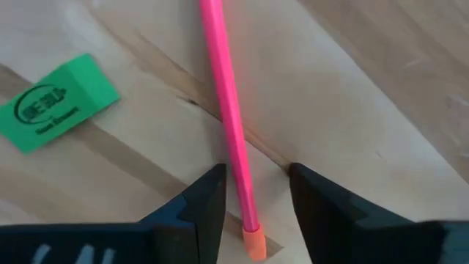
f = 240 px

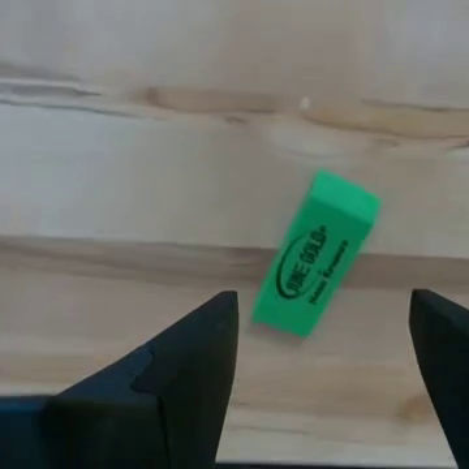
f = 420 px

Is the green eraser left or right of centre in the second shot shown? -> right
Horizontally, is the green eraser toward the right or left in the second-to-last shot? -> left
